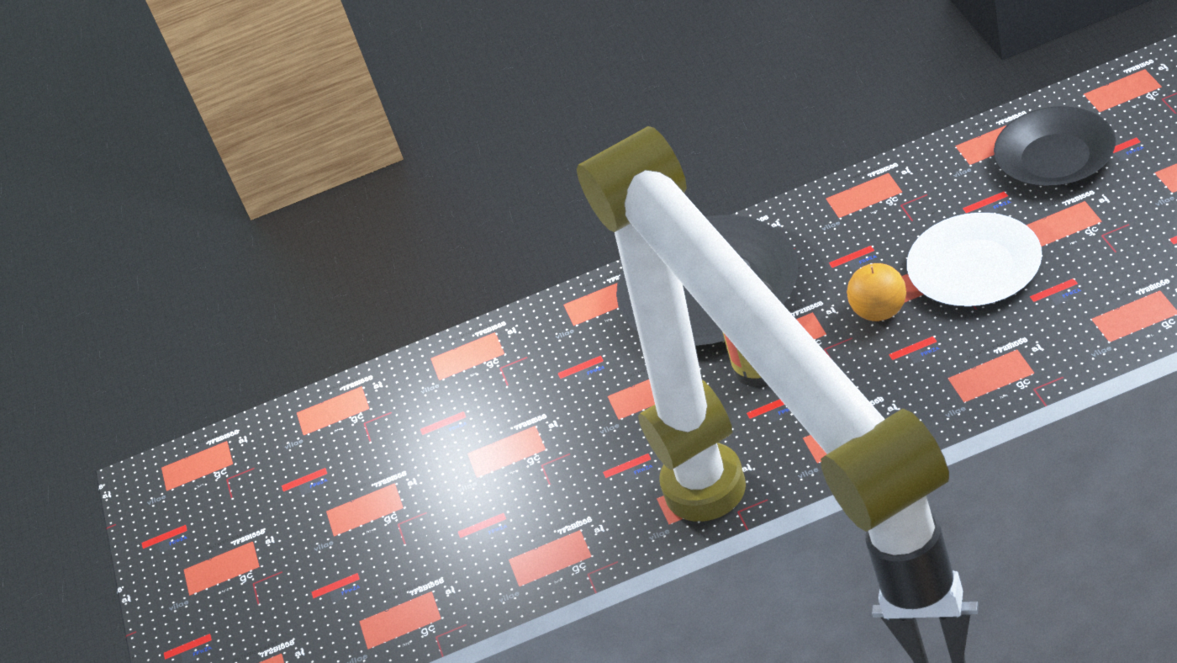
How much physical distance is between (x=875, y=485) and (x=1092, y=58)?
2.513m

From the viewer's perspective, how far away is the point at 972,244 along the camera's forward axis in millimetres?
2369

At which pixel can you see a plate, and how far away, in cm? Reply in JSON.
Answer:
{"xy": [1054, 145], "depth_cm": 245.5}

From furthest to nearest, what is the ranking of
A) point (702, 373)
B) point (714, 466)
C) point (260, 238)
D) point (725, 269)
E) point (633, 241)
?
point (260, 238), point (702, 373), point (714, 466), point (633, 241), point (725, 269)

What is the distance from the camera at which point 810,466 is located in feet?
7.199

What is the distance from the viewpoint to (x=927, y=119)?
3.848m

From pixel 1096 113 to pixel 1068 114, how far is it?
0.041 m

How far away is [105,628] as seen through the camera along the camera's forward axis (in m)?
3.432

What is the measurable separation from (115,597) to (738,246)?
153.6 centimetres

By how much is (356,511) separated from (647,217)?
2.294ft

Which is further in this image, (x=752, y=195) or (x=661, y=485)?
(x=752, y=195)

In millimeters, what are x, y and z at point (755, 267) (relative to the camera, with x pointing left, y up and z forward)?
(-202, 77, 2429)

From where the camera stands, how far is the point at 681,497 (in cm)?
216.0

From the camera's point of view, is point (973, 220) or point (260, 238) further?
point (260, 238)

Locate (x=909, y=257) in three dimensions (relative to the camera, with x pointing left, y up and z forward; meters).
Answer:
(-0.378, 0.088, 2.363)

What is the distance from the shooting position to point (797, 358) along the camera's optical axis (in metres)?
1.636

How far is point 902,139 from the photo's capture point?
150.65 inches

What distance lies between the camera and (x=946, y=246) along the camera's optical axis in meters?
2.374
